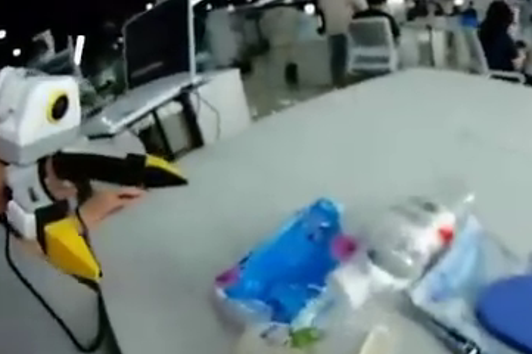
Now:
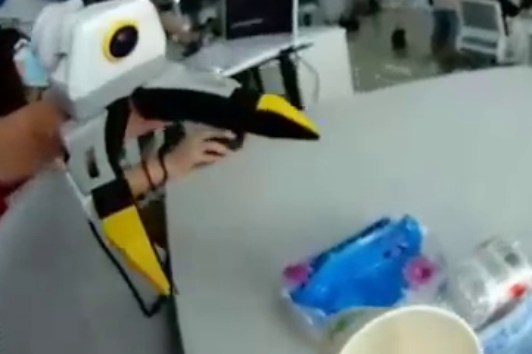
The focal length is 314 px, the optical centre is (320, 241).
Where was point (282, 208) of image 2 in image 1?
[202, 228]
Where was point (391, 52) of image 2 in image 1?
[284, 87]
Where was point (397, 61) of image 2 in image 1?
[290, 94]
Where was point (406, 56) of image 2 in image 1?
[298, 89]
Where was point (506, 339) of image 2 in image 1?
[449, 282]
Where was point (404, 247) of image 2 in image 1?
[325, 226]
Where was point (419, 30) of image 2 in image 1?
[310, 60]
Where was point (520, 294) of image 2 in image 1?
[450, 238]
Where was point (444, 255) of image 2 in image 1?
[365, 226]
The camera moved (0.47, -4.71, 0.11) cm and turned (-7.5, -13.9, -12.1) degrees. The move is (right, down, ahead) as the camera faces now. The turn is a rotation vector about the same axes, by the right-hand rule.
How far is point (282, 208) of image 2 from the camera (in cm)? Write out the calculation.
Same point in image 1: (202, 228)
Lens distortion: too large to triangulate
Estimated depth ≈ 39.4 cm
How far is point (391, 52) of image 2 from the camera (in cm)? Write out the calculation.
Same point in image 1: (284, 87)
Lens distortion: too large to triangulate
Estimated depth ≈ 387.1 cm
